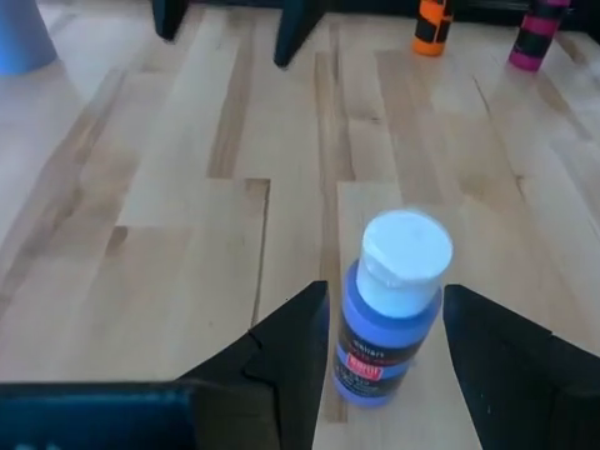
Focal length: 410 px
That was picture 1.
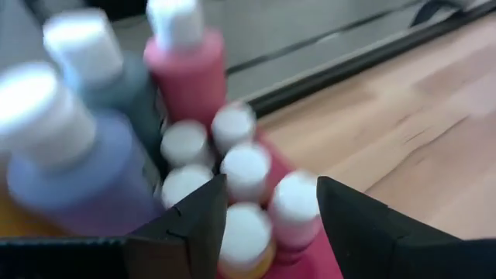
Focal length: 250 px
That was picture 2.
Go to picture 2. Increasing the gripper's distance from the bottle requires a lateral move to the right.
